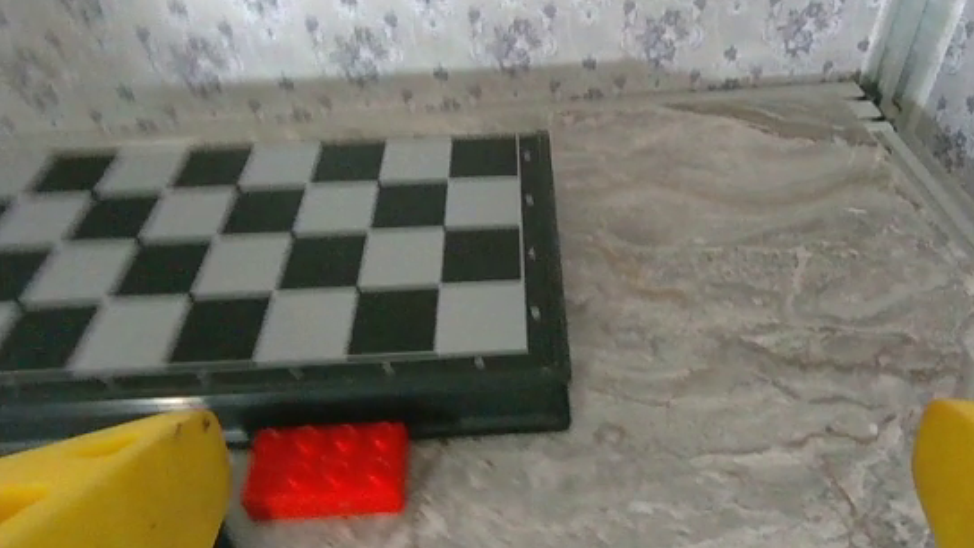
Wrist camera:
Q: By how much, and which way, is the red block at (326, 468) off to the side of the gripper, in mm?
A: Something like 99 mm to the left.
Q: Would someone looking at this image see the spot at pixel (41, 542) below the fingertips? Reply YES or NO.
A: YES.
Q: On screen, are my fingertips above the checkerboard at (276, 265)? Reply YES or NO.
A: NO.
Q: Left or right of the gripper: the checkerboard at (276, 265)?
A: Hmm, left.
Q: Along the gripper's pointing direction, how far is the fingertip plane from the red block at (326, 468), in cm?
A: 13.9 cm or so.
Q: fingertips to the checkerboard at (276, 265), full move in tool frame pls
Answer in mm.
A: The gripper should go 144 mm to the left, 117 mm down and 227 mm forward.
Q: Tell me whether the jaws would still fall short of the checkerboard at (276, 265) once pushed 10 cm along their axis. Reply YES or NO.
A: YES
